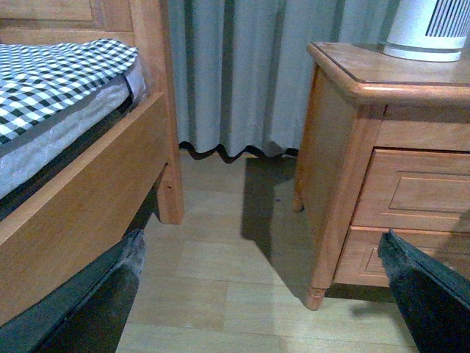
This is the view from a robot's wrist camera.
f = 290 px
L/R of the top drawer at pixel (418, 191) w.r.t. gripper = right
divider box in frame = 0
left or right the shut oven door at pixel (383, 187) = no shut oven door visible
